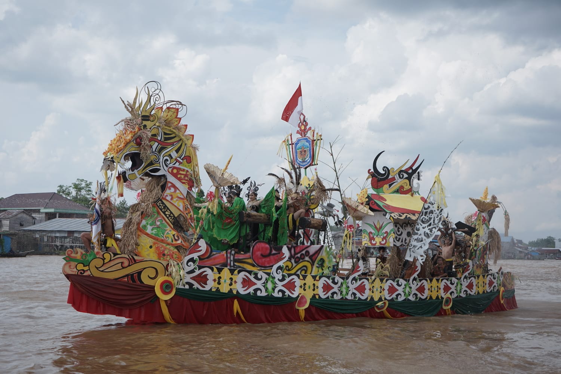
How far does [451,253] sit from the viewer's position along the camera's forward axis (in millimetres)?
11867

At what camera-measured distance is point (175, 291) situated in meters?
8.59

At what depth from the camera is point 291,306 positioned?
9.48 meters

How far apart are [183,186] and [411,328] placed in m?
5.28

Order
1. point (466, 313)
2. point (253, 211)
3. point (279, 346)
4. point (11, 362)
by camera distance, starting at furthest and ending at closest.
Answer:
1. point (466, 313)
2. point (253, 211)
3. point (279, 346)
4. point (11, 362)

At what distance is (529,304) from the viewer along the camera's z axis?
52.8 ft

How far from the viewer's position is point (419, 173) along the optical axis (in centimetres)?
1269

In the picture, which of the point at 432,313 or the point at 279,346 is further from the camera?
the point at 432,313

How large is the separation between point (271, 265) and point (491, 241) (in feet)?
23.3

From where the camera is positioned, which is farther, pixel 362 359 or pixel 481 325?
pixel 481 325

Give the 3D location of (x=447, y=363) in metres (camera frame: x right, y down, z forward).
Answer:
(2.47, 2.61, 7.32)

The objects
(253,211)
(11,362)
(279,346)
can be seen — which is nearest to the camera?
(11,362)

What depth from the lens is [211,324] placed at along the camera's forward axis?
8.95 meters

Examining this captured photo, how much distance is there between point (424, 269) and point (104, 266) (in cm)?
690

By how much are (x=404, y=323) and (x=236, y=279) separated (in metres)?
3.86

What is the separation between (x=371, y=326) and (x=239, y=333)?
9.48ft

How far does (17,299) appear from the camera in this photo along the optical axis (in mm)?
13586

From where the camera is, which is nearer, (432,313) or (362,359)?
(362,359)

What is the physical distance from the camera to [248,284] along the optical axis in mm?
9000

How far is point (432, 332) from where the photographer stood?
9.67 m

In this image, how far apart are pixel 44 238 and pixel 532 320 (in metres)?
41.2

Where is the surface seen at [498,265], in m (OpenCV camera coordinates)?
(19.16, 6.93, 43.66)

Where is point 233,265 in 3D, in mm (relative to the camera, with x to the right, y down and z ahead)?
(-851, 1421, 9000)
